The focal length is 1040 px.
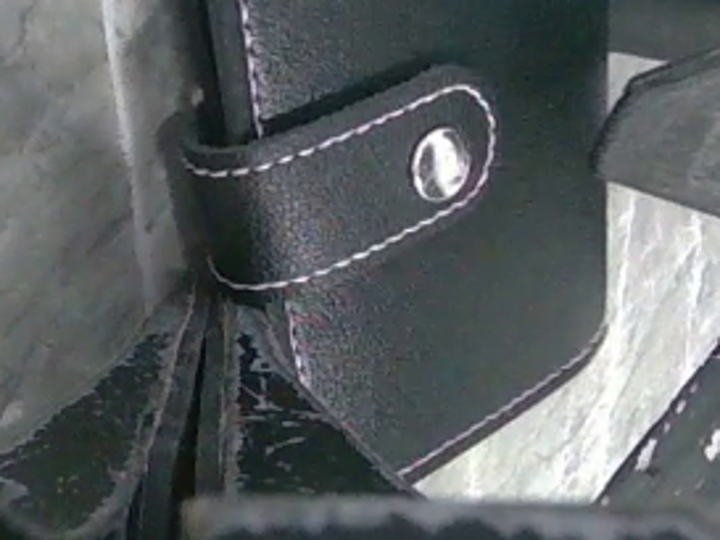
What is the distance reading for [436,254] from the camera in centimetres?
14.7

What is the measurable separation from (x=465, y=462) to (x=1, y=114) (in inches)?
5.28

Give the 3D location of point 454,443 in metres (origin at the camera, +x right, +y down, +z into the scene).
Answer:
(0.014, 0.027, 0.164)

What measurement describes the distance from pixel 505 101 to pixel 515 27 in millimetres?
10

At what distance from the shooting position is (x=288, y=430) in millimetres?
94

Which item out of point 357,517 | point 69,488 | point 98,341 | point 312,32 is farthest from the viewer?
point 98,341

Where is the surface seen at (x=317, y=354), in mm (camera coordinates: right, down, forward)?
(-6, 11, 137)

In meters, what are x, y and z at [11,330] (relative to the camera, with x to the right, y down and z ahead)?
(-0.045, 0.008, 0.132)

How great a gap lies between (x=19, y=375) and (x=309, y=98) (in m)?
0.053

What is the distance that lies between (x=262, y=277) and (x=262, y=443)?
3.9 cm

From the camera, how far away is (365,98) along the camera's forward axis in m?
0.128

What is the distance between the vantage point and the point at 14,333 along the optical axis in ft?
0.434

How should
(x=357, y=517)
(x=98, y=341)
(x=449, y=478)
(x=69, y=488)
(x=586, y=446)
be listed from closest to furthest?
(x=357, y=517), (x=69, y=488), (x=98, y=341), (x=449, y=478), (x=586, y=446)

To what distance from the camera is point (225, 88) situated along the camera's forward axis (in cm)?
11.9

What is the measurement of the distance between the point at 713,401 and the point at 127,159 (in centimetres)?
22.0

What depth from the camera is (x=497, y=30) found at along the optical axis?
0.461ft

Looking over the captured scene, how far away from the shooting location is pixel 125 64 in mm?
130

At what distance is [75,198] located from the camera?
0.132 meters

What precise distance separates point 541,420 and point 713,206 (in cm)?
11.0

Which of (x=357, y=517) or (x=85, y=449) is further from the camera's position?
(x=85, y=449)

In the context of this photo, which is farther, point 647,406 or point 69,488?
point 647,406

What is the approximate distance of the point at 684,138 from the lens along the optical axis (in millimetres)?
132

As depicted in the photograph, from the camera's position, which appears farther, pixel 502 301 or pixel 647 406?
pixel 647 406
